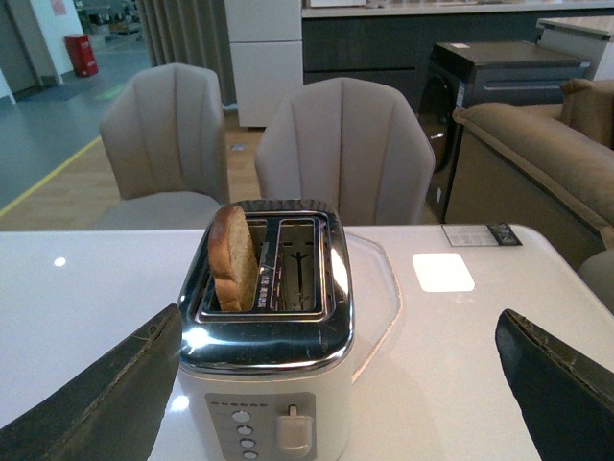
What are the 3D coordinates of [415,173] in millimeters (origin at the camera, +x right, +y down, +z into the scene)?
(296, -168, 1041)

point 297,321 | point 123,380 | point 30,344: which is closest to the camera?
point 123,380

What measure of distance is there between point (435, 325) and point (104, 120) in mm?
1316

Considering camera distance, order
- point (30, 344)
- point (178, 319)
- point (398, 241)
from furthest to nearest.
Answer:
point (398, 241) → point (30, 344) → point (178, 319)

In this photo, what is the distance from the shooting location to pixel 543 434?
0.083 m

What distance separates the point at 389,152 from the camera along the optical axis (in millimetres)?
1086

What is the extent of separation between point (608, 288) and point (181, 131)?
131.9 centimetres

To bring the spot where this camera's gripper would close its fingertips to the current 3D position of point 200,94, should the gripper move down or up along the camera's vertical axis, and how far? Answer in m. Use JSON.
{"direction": "up", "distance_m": 0.511}

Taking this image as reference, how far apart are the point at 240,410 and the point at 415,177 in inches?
34.72

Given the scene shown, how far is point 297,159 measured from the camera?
3.666 ft

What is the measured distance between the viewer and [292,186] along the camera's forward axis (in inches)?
44.06

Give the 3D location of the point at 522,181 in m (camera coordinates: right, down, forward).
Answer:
(0.752, -0.188, 1.326)

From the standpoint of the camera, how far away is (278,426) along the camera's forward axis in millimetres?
273

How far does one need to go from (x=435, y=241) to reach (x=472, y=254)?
0.229ft

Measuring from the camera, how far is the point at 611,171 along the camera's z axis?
1.020m

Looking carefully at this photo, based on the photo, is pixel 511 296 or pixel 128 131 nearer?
pixel 511 296

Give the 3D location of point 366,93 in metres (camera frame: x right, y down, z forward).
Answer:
(0.170, -0.401, 1.083)

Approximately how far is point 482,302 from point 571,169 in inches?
30.93

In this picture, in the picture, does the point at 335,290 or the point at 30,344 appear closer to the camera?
the point at 335,290

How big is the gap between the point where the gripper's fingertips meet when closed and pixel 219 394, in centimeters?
21.5

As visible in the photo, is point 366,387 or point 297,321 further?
point 366,387

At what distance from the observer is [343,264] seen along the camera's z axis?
14.40 inches

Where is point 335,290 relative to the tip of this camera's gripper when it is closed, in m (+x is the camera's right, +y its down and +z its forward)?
(0.016, 0.026, 0.231)

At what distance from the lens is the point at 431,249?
2.293 ft

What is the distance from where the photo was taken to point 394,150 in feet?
3.515

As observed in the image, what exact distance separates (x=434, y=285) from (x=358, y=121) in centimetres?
63.1

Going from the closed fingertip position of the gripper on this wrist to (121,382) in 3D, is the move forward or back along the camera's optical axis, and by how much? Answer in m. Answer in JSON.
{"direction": "back", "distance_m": 0.029}
